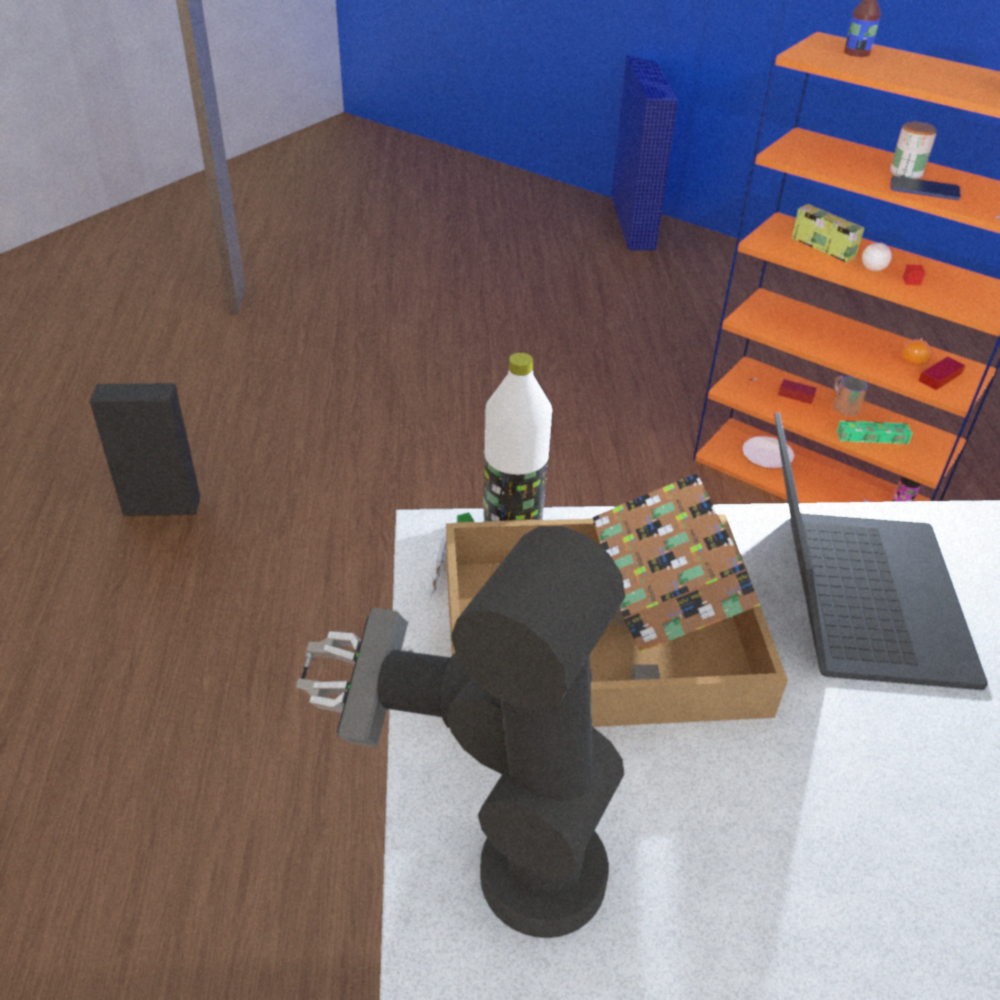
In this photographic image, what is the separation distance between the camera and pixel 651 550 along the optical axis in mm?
1265

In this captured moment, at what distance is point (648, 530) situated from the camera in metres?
1.301

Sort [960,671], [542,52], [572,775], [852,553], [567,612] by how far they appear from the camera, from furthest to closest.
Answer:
[542,52] → [852,553] → [960,671] → [572,775] → [567,612]

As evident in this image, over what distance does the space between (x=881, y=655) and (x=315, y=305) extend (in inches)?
106.78

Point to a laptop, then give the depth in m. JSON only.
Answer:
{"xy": [880, 598], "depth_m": 1.402}

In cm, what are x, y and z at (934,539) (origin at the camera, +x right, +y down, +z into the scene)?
(64.9, 5.9, 149.9)

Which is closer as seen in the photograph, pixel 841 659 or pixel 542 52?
pixel 841 659

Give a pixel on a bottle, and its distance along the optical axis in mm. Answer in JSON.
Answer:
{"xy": [516, 446], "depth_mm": 1330}

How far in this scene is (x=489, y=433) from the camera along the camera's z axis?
1343 mm

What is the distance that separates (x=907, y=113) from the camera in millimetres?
3460

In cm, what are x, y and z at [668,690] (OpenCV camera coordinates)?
(20.2, 22.8, 120.4)

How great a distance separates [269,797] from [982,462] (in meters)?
2.270

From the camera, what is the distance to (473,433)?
306.2 centimetres

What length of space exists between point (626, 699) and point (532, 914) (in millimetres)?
287

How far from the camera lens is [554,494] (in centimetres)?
285.9

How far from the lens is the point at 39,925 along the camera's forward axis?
188.5 cm

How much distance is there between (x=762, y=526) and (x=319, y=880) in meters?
1.122

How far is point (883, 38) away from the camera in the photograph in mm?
3381

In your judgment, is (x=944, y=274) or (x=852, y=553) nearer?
(x=852, y=553)
